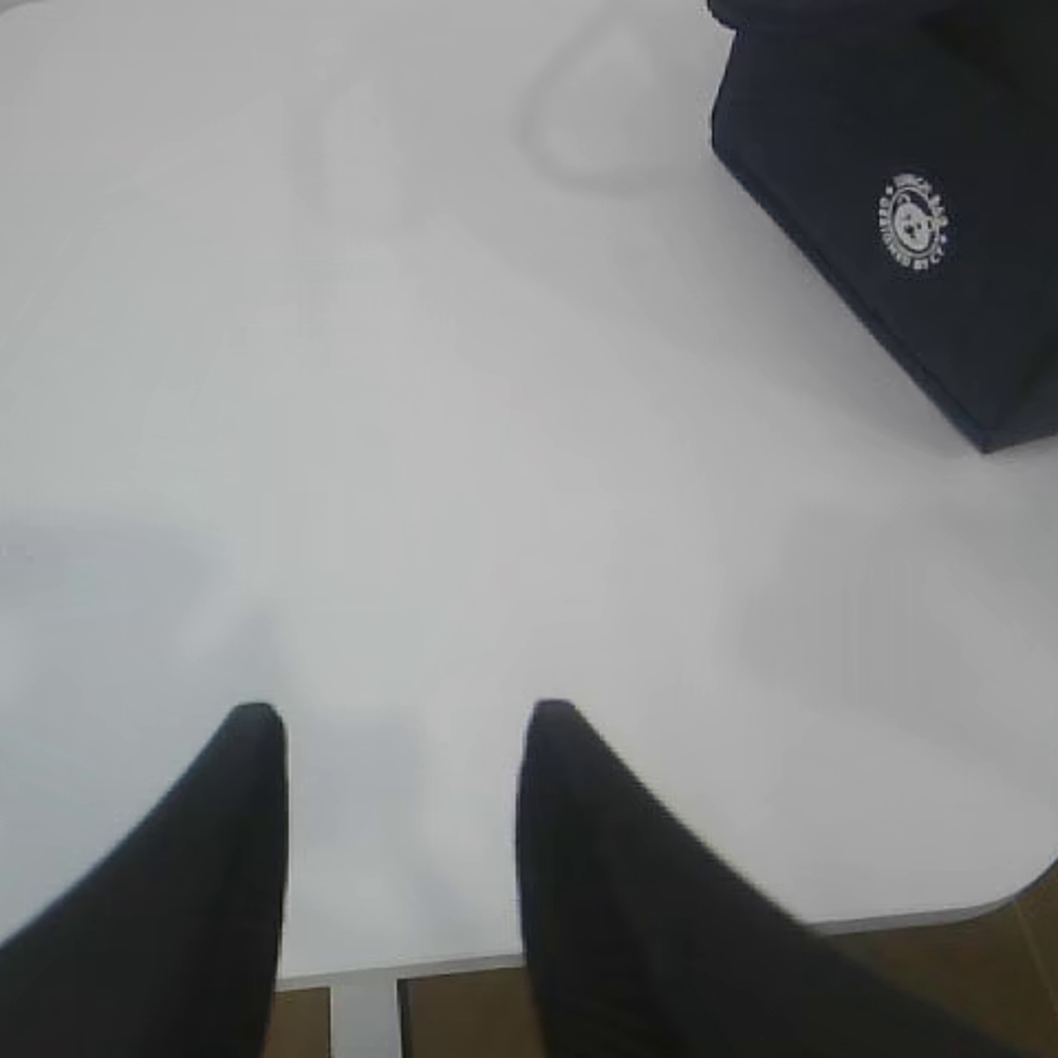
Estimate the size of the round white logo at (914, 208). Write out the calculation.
Real size ≈ 3.4 cm
Edges: (914, 175), (914, 270)
Size in pixels = 270 − 175 = 95 px
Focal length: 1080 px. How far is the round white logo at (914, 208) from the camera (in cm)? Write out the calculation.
Distance from the camera = focal length × real size / size in pixels = 1080 × 3.4 / 95 = 38.7 cm
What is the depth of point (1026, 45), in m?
0.321
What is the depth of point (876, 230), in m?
0.418
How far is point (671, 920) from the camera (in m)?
0.076
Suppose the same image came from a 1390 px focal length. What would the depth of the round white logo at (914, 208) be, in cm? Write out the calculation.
Distance from the camera = focal length × real size / size in pixels = 1390 × 3.4 / 95 = 49.7 cm
